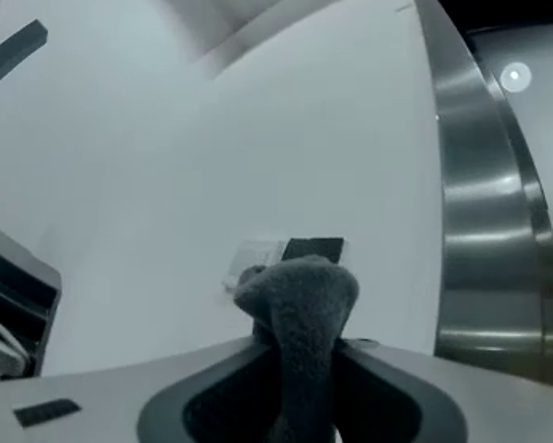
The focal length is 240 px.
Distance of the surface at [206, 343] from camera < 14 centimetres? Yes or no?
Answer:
no
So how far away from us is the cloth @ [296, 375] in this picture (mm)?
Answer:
approximately 88 millimetres
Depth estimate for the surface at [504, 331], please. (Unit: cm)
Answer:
approximately 11 centimetres
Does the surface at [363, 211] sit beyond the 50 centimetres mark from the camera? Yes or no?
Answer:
no
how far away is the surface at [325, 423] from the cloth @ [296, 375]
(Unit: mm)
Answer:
approximately 30 millimetres
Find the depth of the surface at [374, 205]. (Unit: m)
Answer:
approximately 0.27 metres
